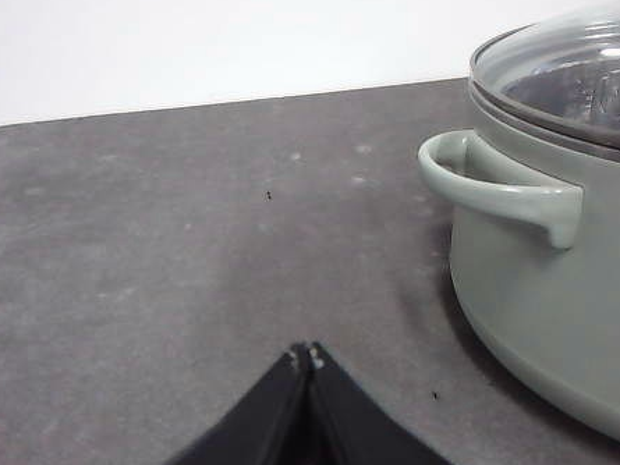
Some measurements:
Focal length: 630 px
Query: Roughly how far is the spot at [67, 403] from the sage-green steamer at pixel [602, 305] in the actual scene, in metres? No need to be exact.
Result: 0.26 metres.
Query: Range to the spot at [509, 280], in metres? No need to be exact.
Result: 0.27 metres.
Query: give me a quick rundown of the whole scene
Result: A pale grey-green pot with a clear lid sits at the right edge of a mottled dark grey surface, with a plain white background behind. The dark tips of the gripper show at the bottom, and the rest of the surface is mostly empty apart from a couple of tiny dark specks.
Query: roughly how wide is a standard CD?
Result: about 12 cm
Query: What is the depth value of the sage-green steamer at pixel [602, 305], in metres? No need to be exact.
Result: 0.23 metres.
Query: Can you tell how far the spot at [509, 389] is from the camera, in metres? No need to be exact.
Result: 0.31 metres.
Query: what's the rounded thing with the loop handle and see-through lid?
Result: a cooking pot or steamer
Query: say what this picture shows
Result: A wrist camera view of a grey tabletop with a lidded, pale green pot on the right and the gripper tips at the bottom.
